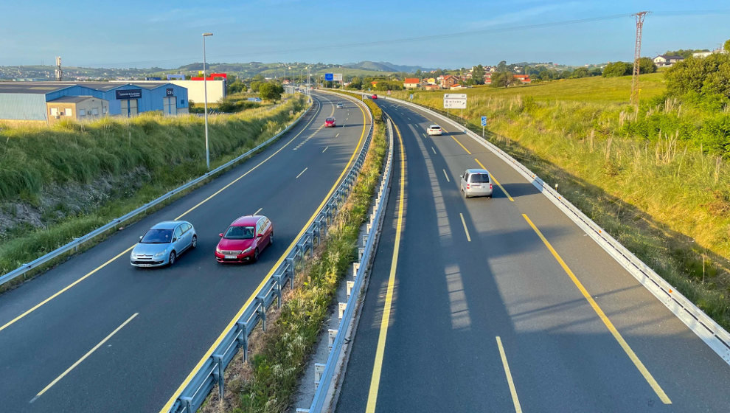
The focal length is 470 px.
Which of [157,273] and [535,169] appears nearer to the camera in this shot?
[157,273]

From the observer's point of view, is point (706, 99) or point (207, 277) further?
point (706, 99)

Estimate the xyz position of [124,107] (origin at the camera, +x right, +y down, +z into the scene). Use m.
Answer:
(-36.15, -14.94, 71.12)

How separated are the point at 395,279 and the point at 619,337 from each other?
5.98 m

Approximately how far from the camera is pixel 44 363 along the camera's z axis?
10.5 metres

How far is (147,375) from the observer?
10008mm

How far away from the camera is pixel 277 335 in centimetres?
1105

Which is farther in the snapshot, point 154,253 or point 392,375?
point 154,253

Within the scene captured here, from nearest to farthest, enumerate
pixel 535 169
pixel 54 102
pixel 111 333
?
pixel 111 333 < pixel 535 169 < pixel 54 102

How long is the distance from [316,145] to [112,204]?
908 inches

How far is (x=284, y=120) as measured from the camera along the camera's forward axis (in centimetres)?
6406

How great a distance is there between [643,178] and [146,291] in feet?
83.6

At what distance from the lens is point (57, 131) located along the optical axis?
1056 inches

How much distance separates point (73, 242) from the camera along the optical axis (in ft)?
57.5

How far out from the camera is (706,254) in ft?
62.6

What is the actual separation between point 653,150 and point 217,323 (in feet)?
100

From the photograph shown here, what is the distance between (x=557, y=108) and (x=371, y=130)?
2314 cm

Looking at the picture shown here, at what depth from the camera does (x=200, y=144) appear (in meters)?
38.8

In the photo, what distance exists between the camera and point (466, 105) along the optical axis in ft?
242

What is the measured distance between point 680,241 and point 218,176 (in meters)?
26.5

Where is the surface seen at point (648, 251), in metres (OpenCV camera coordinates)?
(10.19, 1.63, 16.97)

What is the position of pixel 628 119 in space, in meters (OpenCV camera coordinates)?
(21.68, -7.19, 38.84)

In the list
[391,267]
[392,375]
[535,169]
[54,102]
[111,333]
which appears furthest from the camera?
[54,102]
